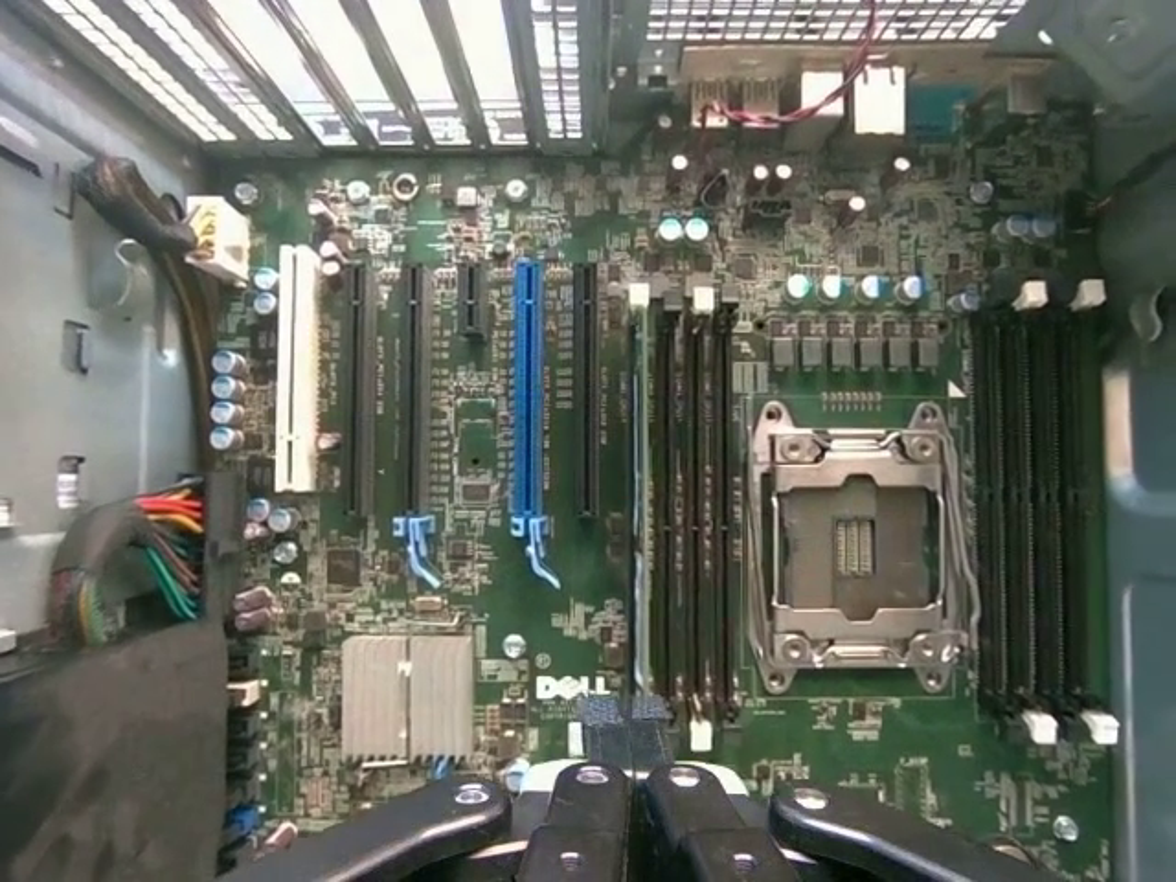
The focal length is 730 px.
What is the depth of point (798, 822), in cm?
8.5
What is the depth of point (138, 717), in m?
0.19
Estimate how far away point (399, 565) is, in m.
0.26
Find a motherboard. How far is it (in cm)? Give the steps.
Pixel: (647, 421)
Opposite edges: (248, 514), (1092, 492)
Size in pixels = √((1092 − 248)² + (514 − 492)²) = 844 px
Actual size ≈ 30.1 cm
Distance = focal length × actual size ÷ size in pixels = 730 × 30.1 ÷ 844 = 26.0 cm
